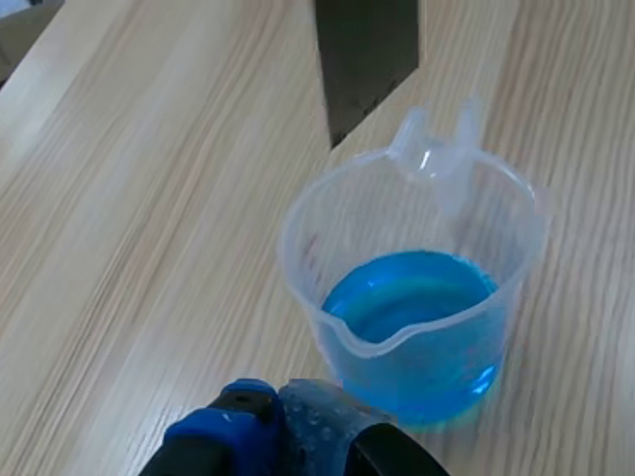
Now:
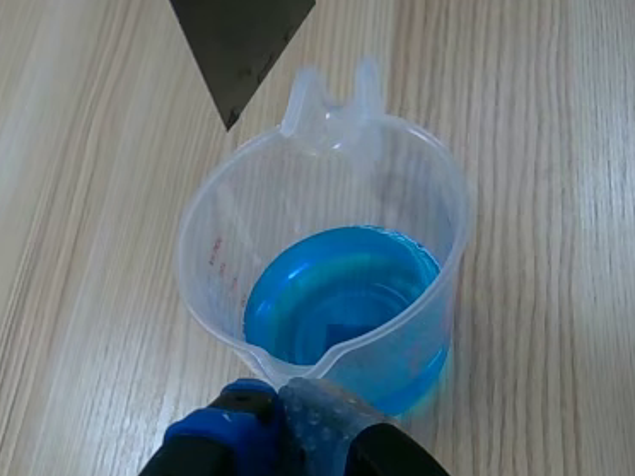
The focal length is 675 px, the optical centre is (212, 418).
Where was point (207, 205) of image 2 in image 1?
[312, 203]
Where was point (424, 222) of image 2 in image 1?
[496, 253]
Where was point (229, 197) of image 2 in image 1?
[331, 200]
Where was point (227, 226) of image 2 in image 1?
[325, 225]
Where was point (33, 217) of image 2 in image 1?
[139, 206]
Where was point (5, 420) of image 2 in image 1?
[83, 373]
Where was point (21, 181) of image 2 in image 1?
[133, 175]
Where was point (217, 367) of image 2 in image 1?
[284, 358]
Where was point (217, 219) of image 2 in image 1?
[318, 217]
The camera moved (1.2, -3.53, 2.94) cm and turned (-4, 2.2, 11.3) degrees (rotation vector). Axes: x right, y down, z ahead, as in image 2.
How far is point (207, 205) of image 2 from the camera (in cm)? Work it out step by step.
In image 1: (312, 203)
Lens distortion: small
Without the rotation = (312, 203) rotated by (4, -2.2, -11.3) degrees = (238, 138)
Disparity in y = 138 - 205 = -67 px
Pixels from centre = 138 - 418 = -280 px
Depth = (focal length * move down - pixels from centre * move ahead) / disparity = (675 * (-3.53) - (-280) * 2.94) / (-67) = (-2382.75 - (-823.2)) / (-67) = -1559.55 / (-67) = 23.3 cm
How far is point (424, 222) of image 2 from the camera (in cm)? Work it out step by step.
In image 1: (496, 253)
Lens distortion: small
Without the rotation = (496, 253) rotated by (4, -2.2, -11.3) degrees = (430, 154)
Disparity in y = 154 - 222 = -68 px
Pixels from centre = 154 - 418 = -264 px
Depth = (focal length * move down - pixels from centre * move ahead) / disparity = (675 * (-3.53) - (-264) * 2.94) / (-68) = (-2382.75 - (-776.16)) / (-68) = -1606.59 / (-68) = 23.6 cm
